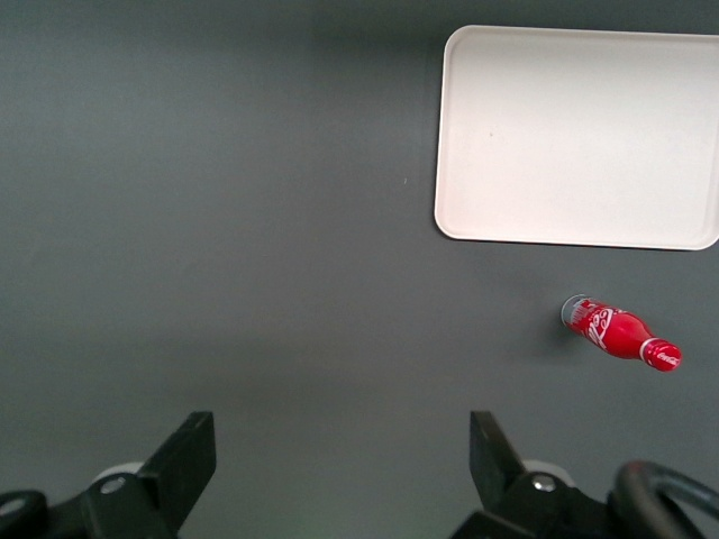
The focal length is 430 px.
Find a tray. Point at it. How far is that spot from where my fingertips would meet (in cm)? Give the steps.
Where the fingertips would meet: pixel (337, 418), depth ~ 15.5 cm
Tray: pixel (578, 134), depth ~ 55.6 cm
Ahead = object depth - fingertip depth = 55.6 - 15.5 = 40.1 cm
Right of the fingertips ~ 28.5 cm
Down from the fingertips ~ -22.9 cm
Total distance = sqrt(ahead**2 + right**2 + down**2) = sqrt(40.1**2 + 28.5**2 + (-22.9)**2) = 54.3 cm
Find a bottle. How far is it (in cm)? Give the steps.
Pixel: (612, 328)
Edges: (612, 353), (632, 313)
Apparent size = sqrt((632 - 612)**2 + (353 - 313)**2) = 45 px
True size ~ 5.0 cm
Distance from the camera = focal length * true size / apparent size = 430 * 5.0 / 45 = 47.8 cm
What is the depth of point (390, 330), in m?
0.593
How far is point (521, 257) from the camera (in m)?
0.577
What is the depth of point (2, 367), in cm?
60.8
